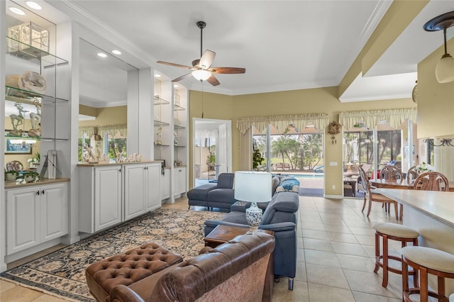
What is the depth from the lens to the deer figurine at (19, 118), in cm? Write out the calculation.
Opposite edges: (20, 103), (13, 130)
Actual span parallel to the image plane ≈ 37.1 cm
Span in pixels = √((20 - 13)² + (130 - 103)²) = 28 px
Focal length ≈ 210 px
Depth = focal length × actual span / span in pixels = 210 × 37.1 / 28 = 278.2 cm
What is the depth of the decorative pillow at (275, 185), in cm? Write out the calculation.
Opposite edges: (274, 175), (274, 194)
Actual span parallel to the image plane ≈ 37.3 cm
Span in pixels = 194 - 175 = 19 px
Depth = focal length × actual span / span in pixels = 210 × 37.3 / 19 = 412.3 cm
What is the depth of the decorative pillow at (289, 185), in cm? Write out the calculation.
Opposite edges: (275, 189), (299, 190)
Actual span parallel to the image plane ≈ 35.8 cm
Span in pixels = √((299 - 275)² + (190 - 189)²) = 24 px
Depth = focal length × actual span / span in pixels = 210 × 35.8 / 24 = 313.2 cm
